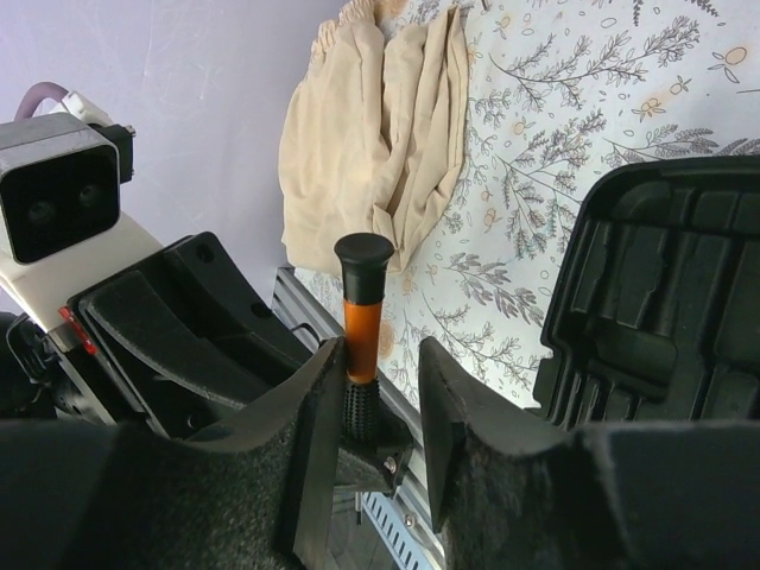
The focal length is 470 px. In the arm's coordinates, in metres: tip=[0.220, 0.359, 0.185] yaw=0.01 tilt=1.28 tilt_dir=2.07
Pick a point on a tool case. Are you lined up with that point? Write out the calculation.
Tool case: pixel (653, 323)
Spot straight below the gripper: (654, 348)
Gap right in the picture ≈ 0.004 m
Gap up in the picture ≈ 0.013 m
Picture right, in the arm's axes = (cos(yaw), sin(yaw)) = (cos(0.01), sin(0.01)) = (1.000, 0.010)
Picture up, in the arm's axes = (-sin(yaw), cos(yaw)) = (-0.010, 1.000)
Move = gap right × picture right + gap up × picture up = 0.004 × (1.000, 0.010) + 0.013 × (-0.010, 1.000) = (0.004, 0.013) m
Goal = tip + move = (0.220, 0.359) + (0.004, 0.013) = (0.224, 0.372) m
Length of the move = √(0.004² + 0.013²) = 0.014 m
Lined up (within 0.02 m)? 0.014 < 0.02, so yes
